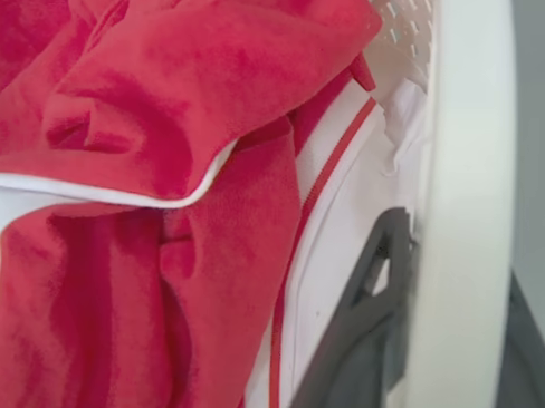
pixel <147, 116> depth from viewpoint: 15.5 centimetres
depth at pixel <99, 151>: 15.7 centimetres
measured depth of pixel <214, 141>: 15.1 centimetres
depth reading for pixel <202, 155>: 15.2 centimetres
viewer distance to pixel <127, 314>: 17.8 centimetres
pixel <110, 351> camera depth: 18.1 centimetres
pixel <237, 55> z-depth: 14.8 centimetres
